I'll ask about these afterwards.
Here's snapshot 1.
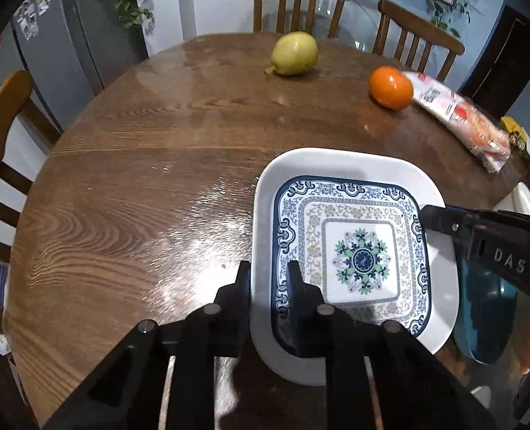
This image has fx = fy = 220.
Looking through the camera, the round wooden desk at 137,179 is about 0.165 metres away.
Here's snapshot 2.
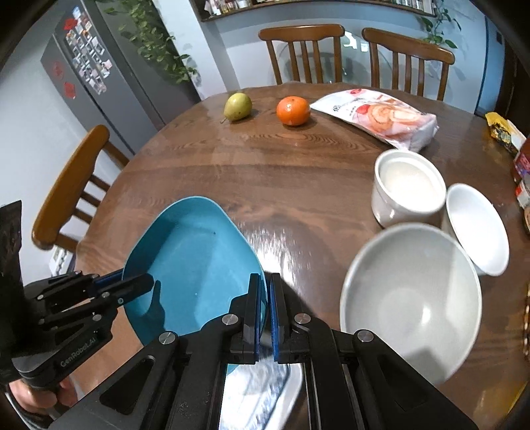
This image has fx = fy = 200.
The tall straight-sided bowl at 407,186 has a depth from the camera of 0.185 metres.
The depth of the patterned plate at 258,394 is 0.152 metres.
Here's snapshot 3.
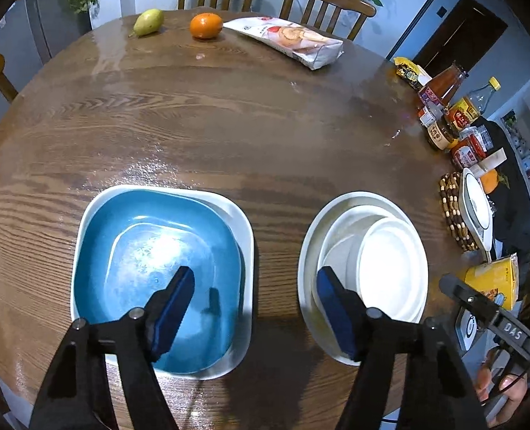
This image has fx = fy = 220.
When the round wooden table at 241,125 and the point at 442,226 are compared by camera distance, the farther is the point at 442,226.
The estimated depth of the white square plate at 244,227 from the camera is 0.171 metres.
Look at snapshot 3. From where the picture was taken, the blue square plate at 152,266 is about 0.154 metres away.
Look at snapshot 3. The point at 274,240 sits 0.199 metres from the camera.
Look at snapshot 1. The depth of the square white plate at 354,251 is 0.135 metres.
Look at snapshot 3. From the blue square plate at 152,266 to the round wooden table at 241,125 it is 0.178 metres.
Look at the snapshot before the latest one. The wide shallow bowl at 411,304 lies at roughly 0.165 metres from the camera.
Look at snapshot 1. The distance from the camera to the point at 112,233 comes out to 0.144 metres.
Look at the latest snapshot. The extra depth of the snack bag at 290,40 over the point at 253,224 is 0.078 metres.
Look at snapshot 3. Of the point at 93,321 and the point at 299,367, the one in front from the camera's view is the point at 93,321.
